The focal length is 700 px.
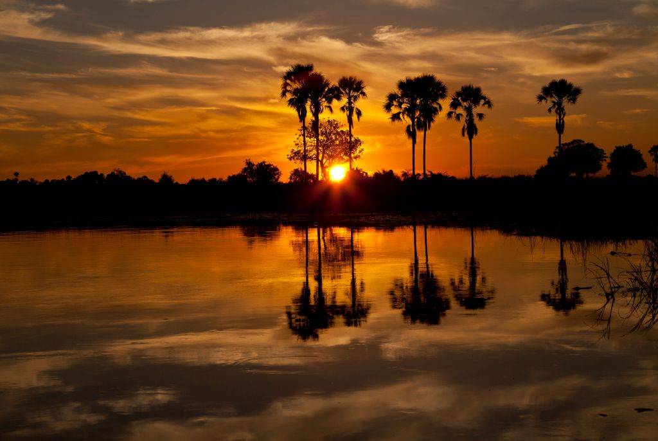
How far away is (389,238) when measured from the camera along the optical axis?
2720 cm

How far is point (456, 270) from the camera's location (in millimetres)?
16422

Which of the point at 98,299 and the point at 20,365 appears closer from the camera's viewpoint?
the point at 20,365

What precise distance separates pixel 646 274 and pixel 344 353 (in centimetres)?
830

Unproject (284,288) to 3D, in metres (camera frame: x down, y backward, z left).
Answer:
(1.36, -14.16, 0.90)

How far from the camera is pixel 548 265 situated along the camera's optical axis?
16.8 m

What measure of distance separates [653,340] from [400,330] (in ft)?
10.4

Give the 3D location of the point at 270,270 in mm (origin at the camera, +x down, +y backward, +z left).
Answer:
(1226, -17094, 1429)

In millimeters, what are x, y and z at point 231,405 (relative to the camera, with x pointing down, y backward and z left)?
(1692, -6418, 894)

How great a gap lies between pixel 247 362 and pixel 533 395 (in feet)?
10.4

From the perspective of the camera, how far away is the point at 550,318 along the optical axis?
10289mm

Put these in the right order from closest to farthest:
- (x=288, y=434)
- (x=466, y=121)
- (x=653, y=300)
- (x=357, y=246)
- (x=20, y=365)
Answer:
(x=288, y=434), (x=20, y=365), (x=653, y=300), (x=357, y=246), (x=466, y=121)

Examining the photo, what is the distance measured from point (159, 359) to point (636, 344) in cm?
565

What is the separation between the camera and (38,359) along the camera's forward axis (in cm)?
833

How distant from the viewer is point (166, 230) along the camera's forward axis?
34.5 meters

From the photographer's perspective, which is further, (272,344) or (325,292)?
(325,292)

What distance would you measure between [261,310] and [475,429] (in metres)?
6.29

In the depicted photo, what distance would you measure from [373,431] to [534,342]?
376 centimetres

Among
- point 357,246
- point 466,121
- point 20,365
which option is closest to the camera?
point 20,365

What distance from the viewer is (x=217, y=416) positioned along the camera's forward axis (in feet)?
20.2

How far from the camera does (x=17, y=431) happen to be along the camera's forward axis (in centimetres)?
582

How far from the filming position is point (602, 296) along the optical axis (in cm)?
1212
